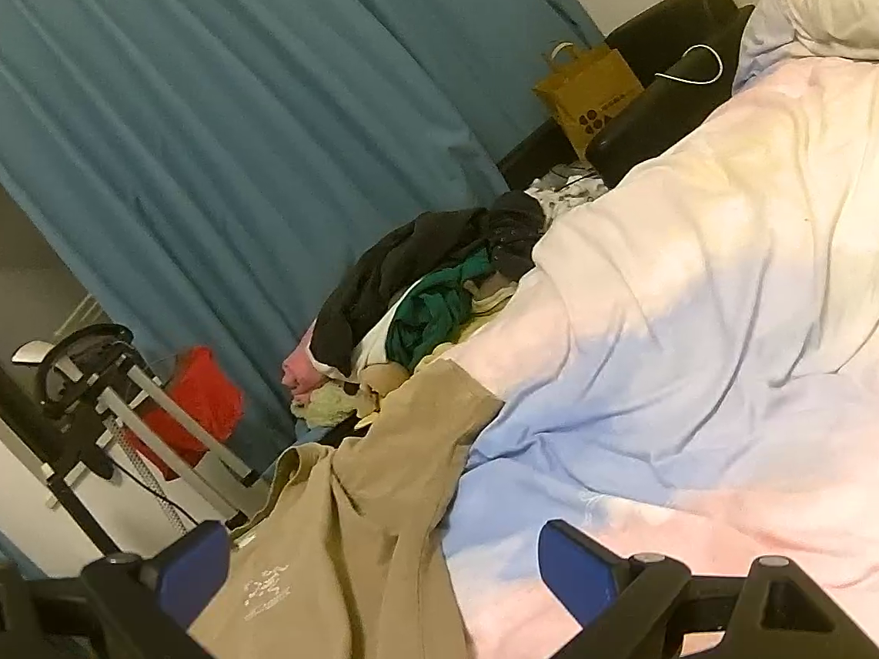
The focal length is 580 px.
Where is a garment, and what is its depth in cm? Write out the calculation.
Location: (436, 309)
Edges: (392, 360), (487, 249)
Size in pixels = sqrt((487 - 392)^2 + (360 - 249)^2) = 146 px
Real size ≈ 32.0 cm
Distance = focal length * real size / size in pixels = 580 * 32.0 / 146 = 127.1 cm
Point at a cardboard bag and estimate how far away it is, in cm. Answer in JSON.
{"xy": [586, 87], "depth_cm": 127.5}
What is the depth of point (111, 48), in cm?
129.9
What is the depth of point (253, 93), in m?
1.407
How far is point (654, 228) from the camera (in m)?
0.489
